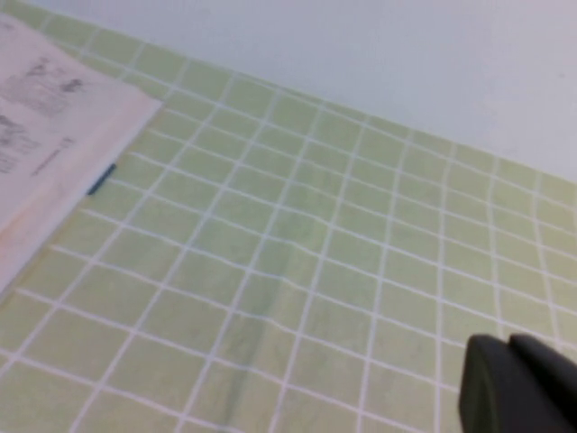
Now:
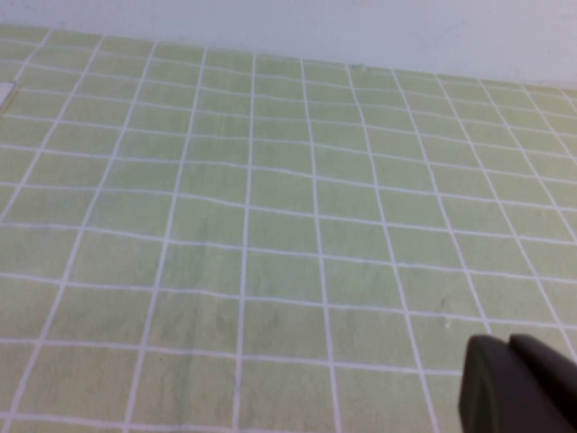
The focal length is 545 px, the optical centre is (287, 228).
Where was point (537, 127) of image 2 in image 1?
out of view
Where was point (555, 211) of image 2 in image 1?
out of view
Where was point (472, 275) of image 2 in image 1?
hidden
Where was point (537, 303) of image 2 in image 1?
hidden
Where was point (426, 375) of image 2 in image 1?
out of view
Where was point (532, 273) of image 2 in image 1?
hidden
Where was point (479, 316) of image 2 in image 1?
hidden
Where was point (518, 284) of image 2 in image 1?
hidden
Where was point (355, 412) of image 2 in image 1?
out of view
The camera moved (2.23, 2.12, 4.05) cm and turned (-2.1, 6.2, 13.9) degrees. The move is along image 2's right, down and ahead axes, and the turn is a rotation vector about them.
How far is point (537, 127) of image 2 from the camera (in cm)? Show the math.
Match in image 1: out of view, so can't triangulate
Depth by eye ≈ 55.5 cm
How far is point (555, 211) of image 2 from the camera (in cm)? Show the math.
Match in image 1: out of view, so can't triangulate
Depth by eye ≈ 45.2 cm
